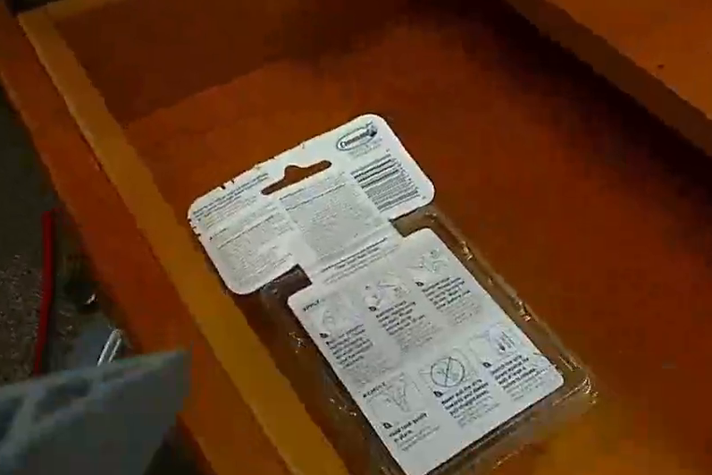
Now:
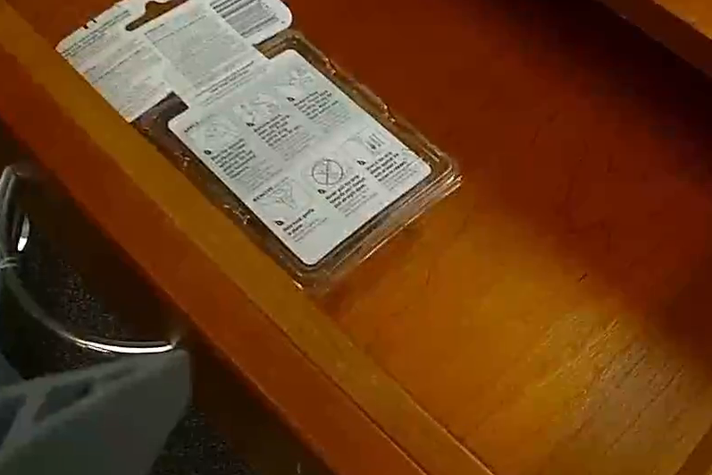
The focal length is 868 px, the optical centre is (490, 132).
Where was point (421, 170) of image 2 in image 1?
[552, 380]
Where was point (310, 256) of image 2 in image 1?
[415, 469]
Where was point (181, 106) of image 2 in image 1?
[305, 281]
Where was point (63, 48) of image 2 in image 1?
[195, 208]
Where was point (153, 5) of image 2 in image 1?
[293, 170]
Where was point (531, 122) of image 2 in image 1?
[686, 329]
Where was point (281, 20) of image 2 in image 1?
[422, 195]
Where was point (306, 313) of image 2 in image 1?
out of view
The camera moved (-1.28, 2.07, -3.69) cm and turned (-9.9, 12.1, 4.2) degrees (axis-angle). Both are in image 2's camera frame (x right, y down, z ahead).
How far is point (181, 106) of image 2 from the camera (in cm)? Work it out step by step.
Match in image 1: (305, 281)
Lens distortion: small
With the camera's turn undone = (305, 281) rotated by (9.9, -12.1, -4.2) degrees = (113, 155)
Parallax in x = 113 - 181 = -68 px
Pixels from centre = 113 - 490 = -377 px
Depth = (focal length * move right - pixels from centre * move ahead) / parallax = (868 * (-1.28) - (-377) * (-3.69)) / (-68) = (-1111.04 - 1391.13) / (-68) = -2502.17 / (-68) = 36.8 cm
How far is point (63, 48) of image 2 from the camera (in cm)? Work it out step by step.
Match in image 1: (195, 208)
Lens distortion: too large to triangulate
Depth ~ 37.7 cm
